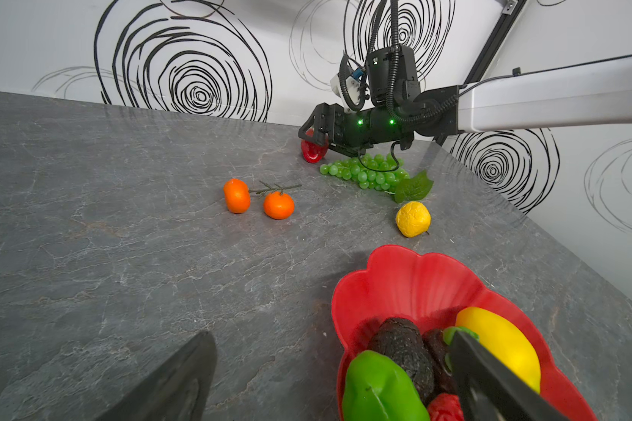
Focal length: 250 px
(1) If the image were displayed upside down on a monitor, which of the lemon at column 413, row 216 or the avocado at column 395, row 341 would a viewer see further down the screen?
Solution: the lemon
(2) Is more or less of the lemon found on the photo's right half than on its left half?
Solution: more
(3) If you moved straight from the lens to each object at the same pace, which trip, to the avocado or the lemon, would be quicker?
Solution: the avocado
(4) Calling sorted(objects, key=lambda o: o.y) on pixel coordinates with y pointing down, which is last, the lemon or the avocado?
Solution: the avocado
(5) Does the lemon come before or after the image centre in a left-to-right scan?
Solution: after
